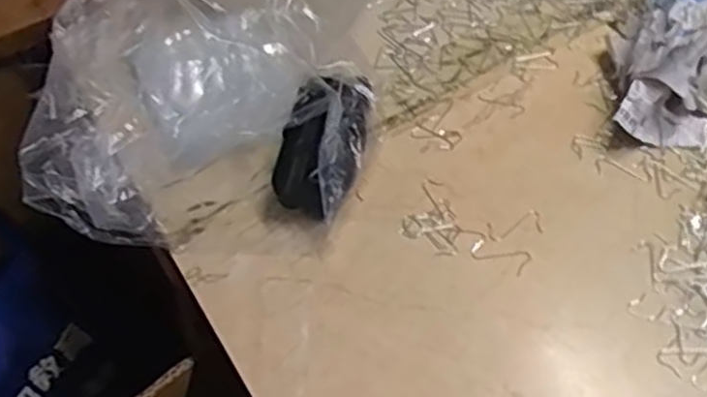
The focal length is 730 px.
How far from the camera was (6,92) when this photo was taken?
0.64 meters

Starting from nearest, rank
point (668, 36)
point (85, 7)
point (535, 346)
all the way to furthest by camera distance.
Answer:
point (535, 346) < point (668, 36) < point (85, 7)

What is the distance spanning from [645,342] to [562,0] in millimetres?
305

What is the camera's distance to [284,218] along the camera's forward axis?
47.7 centimetres

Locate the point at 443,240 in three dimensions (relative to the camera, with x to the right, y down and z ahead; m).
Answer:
(0.057, 0.026, 0.456)

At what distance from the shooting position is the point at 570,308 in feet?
1.37

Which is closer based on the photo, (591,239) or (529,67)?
(591,239)

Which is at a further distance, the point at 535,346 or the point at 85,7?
the point at 85,7

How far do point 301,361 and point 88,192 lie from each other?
7.35 inches

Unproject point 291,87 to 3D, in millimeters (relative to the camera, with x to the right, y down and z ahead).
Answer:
(-42, -75, 501)

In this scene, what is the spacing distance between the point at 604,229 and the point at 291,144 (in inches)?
8.26

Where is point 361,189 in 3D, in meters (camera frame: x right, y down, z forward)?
(0.006, -0.006, 0.486)

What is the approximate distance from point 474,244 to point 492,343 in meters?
0.07

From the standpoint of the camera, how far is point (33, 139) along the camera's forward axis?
0.48 metres

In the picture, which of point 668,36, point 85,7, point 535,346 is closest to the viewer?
point 535,346

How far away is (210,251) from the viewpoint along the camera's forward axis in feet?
1.54

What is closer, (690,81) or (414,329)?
(414,329)

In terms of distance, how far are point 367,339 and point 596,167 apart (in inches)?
7.57

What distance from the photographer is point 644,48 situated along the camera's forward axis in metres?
0.48

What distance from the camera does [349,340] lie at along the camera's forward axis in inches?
16.52

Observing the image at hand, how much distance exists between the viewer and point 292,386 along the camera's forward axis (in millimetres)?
405

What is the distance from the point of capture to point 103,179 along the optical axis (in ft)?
1.61

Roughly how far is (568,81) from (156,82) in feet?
0.98
